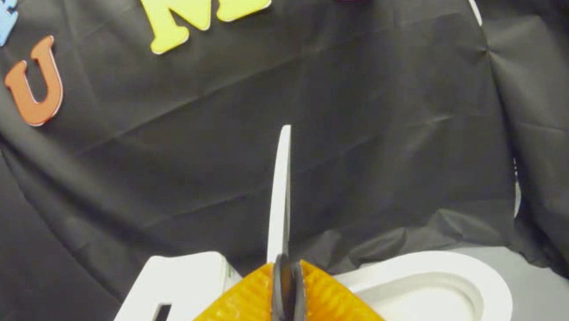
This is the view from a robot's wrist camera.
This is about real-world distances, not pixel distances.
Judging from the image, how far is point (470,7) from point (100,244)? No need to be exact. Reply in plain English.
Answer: About 72 inches apart.
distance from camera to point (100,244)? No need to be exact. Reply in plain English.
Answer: Approximately 39 inches.
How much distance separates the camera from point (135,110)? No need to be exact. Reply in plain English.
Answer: 32 inches, roughly.
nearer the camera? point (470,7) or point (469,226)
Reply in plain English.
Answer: Pretty sure it's point (470,7).
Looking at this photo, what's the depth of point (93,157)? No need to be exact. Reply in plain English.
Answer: Its depth is about 33 inches.
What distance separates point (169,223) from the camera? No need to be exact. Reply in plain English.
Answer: Estimated at 40 inches.
